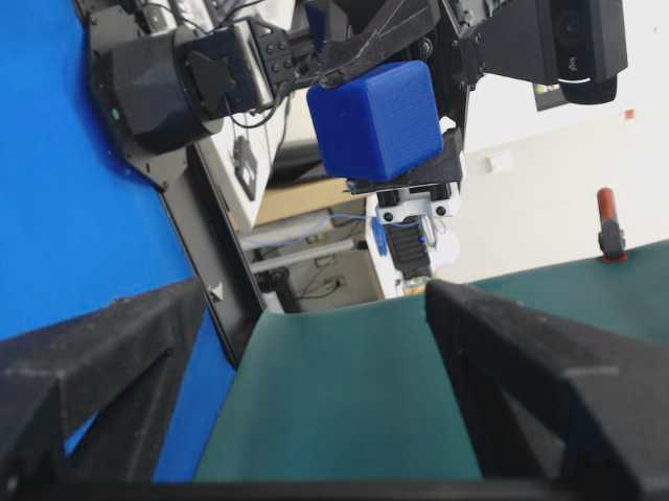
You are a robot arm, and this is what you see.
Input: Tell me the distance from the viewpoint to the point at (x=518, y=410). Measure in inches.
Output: 4.9 inches
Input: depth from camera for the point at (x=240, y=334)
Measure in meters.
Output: 0.948 meters
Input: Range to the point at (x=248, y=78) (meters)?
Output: 0.735 meters
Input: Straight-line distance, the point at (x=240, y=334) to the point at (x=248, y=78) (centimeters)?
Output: 37.0 centimeters
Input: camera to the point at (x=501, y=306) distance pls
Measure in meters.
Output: 0.123 meters
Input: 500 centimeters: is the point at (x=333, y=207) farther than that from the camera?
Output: No
